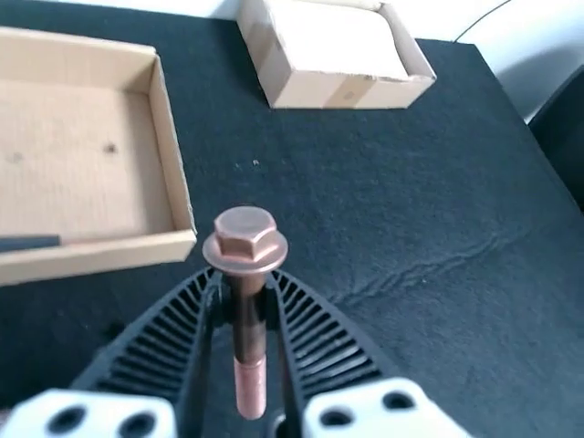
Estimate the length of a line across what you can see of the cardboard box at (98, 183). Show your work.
Physical size: about 14.7 cm
Edge pixels: (98, 40), (98, 271)
Apparent size = 271 - 40 = 231 px
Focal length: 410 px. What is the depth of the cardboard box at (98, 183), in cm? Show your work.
Depth = focal length * physical size / apparent size = 410 * 14.7 / 231 = 26.1 cm
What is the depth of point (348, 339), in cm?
9.1
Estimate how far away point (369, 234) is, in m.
0.361
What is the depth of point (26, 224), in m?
0.244
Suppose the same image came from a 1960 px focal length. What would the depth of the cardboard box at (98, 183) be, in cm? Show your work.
Depth = focal length * physical size / apparent size = 1960 * 14.7 / 231 = 124.7 cm
